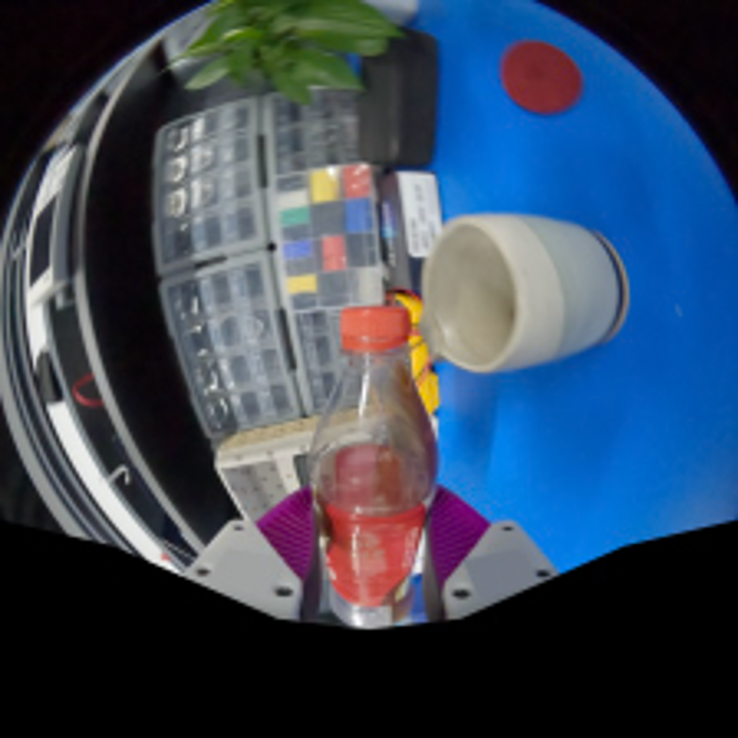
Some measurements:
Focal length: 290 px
| camera-to-point (311, 403) distance | 0.469 metres |
| depth to the cup seen at (522, 291) | 0.094 metres |
| point (205, 393) camera distance | 0.408 metres |
| the bottle seen at (373, 462) distance to camera | 0.096 metres |
| more distant: point (189, 505) or point (561, 189) | point (189, 505) |
| the checkered card seen at (331, 238) camera distance | 0.337 metres |
